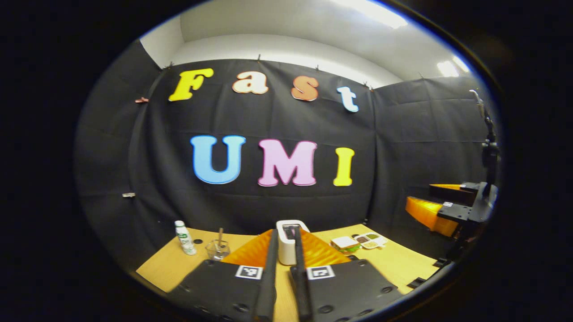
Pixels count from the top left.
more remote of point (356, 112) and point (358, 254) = point (356, 112)
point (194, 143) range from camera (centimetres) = 69.9
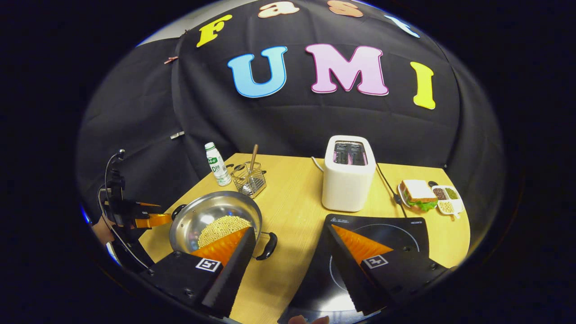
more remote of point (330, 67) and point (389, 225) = point (330, 67)
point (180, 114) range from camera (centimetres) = 77.0
